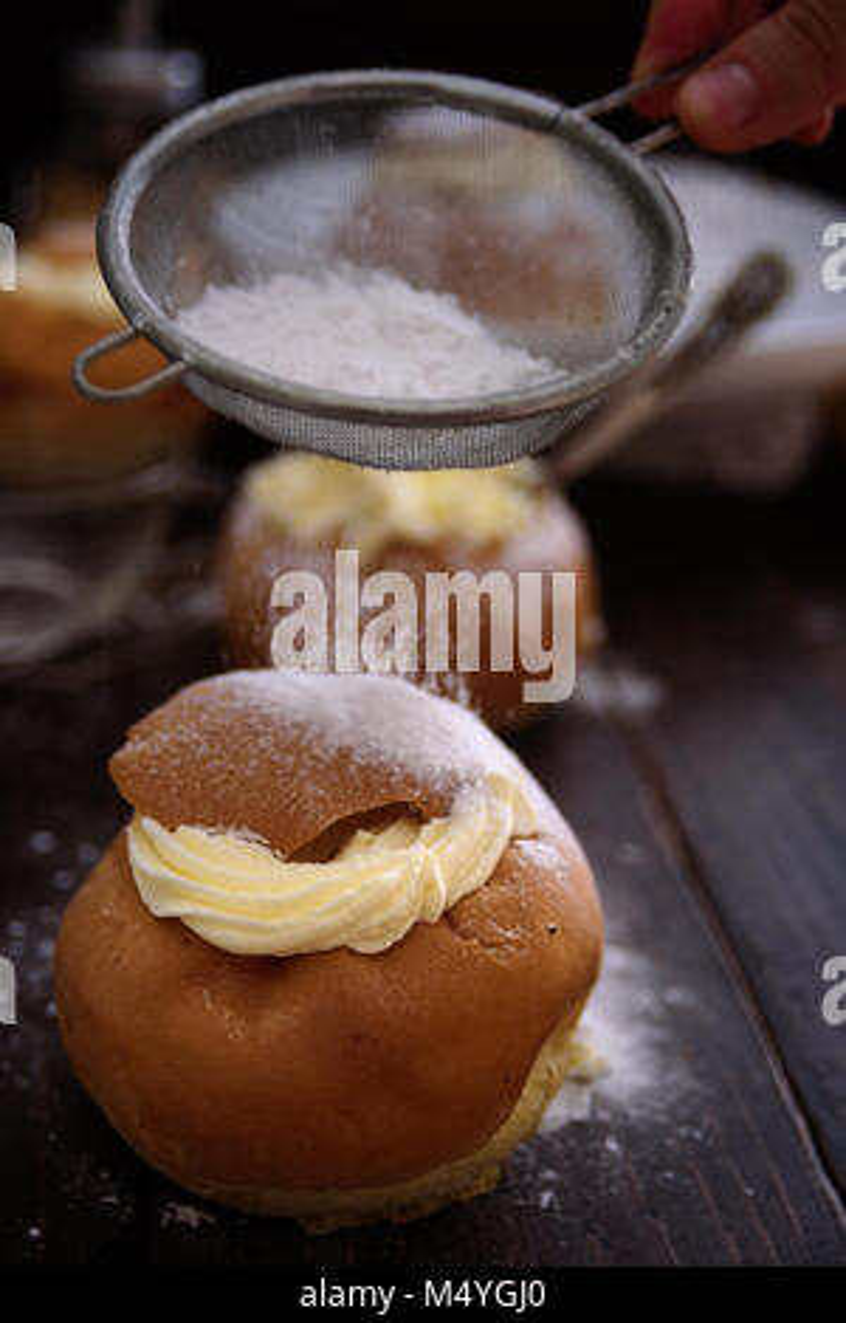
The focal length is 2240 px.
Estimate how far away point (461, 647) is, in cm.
45.9
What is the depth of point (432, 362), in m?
0.374
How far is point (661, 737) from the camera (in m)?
0.495
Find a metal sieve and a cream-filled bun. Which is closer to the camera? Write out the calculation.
Metal sieve: pixel (407, 218), depth ≈ 41.4 cm
Cream-filled bun: pixel (328, 949), depth ≈ 35.0 cm
Comparison: 35.0 < 41.4
Closer to the camera: cream-filled bun
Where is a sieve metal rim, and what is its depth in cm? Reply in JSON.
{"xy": [387, 407], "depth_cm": 34.7}
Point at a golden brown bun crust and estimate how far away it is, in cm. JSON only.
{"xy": [322, 1031], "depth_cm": 34.7}
